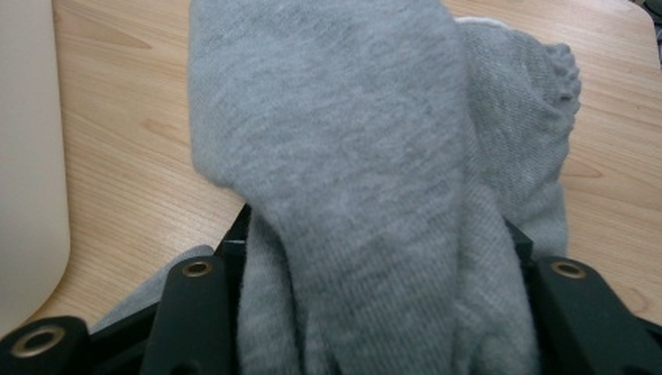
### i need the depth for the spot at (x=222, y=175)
Somewhere near 7.3 cm.

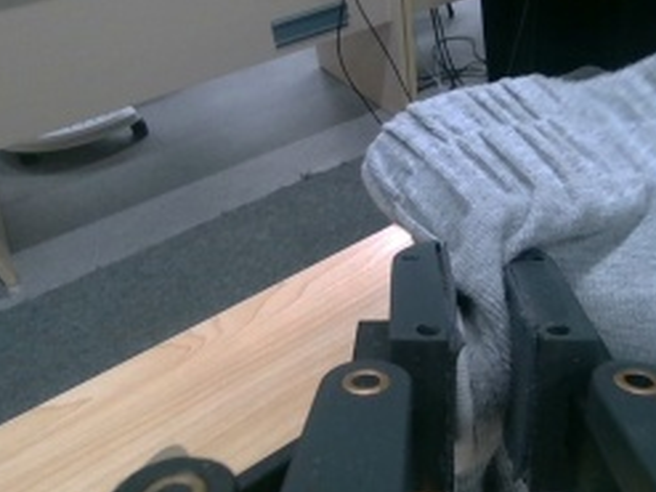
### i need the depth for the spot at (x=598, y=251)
Somewhere near 12.8 cm.

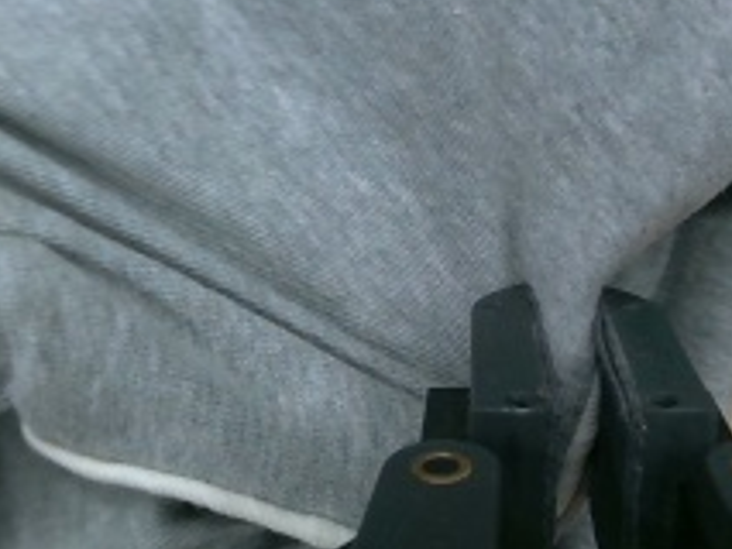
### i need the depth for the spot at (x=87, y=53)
Somewhere near 10.5 cm.

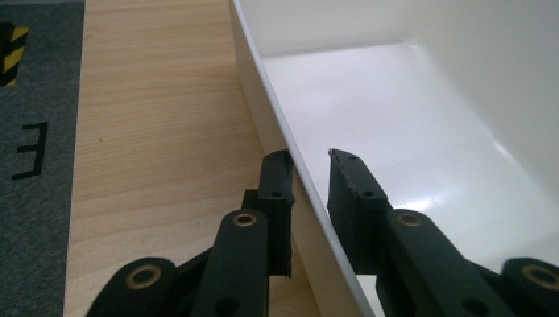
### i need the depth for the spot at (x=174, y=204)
Somewhere near 17.5 cm.

